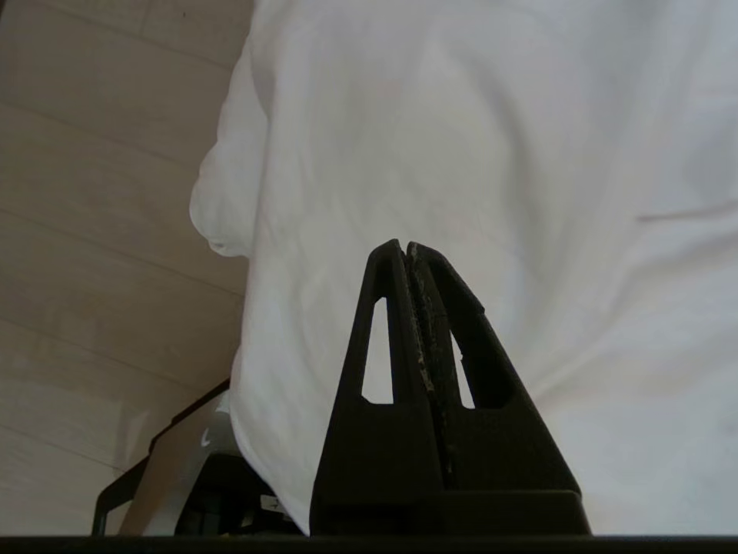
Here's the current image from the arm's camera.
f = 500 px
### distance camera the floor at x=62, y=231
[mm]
About 983 millimeters

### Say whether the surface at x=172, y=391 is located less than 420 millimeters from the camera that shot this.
No

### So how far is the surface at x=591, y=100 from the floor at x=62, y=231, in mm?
About 1021 millimeters

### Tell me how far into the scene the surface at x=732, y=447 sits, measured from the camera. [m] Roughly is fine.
About 0.28 meters

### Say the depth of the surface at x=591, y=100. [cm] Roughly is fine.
About 25 centimeters

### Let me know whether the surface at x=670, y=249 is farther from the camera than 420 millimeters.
No

